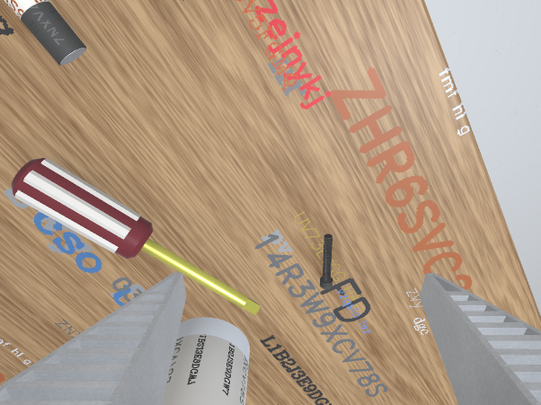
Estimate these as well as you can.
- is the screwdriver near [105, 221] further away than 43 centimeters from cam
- Nope.
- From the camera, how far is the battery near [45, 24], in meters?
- 0.15 meters.
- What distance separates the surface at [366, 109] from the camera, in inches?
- 7 inches.
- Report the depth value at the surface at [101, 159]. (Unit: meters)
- 0.19 meters.
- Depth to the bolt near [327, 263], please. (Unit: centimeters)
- 21 centimeters.
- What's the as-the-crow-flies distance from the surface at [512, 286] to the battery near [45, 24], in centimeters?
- 29 centimeters.
